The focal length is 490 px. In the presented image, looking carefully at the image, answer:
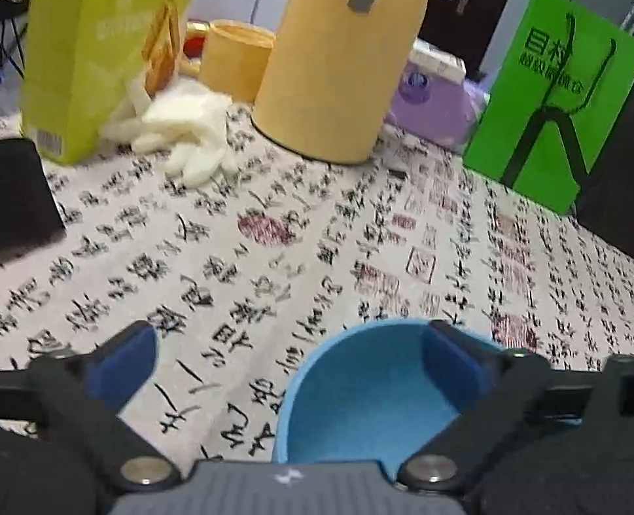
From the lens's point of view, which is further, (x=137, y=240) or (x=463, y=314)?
(x=463, y=314)

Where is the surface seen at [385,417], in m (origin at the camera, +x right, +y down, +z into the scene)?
(0.032, 0.075, 0.219)

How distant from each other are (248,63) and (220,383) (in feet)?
1.39

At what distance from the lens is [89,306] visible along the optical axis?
257mm

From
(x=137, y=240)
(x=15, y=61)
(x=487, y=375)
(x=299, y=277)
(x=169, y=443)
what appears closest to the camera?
(x=487, y=375)

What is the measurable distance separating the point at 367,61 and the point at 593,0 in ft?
10.10

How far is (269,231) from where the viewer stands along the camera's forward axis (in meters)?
0.38

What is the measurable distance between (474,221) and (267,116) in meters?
0.26

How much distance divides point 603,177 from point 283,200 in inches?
19.23

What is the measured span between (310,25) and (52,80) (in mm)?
254

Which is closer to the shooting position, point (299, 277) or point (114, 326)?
point (114, 326)

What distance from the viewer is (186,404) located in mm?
233

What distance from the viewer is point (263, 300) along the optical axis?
12.37 inches

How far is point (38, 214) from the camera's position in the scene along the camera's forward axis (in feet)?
0.90

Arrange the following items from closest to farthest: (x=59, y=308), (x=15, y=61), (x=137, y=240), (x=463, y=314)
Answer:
1. (x=59, y=308)
2. (x=137, y=240)
3. (x=463, y=314)
4. (x=15, y=61)

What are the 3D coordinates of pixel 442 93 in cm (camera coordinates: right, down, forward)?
(18.1, -23.0, 65.2)

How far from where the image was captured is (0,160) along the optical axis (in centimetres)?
25.5

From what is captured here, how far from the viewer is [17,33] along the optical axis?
6.763 ft

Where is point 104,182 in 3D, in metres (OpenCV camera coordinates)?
(-0.165, -0.056, 0.350)

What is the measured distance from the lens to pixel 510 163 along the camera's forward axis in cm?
64.9

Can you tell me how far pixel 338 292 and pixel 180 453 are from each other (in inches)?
6.83

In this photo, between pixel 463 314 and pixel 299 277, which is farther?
pixel 463 314

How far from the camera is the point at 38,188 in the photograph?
10.90 inches
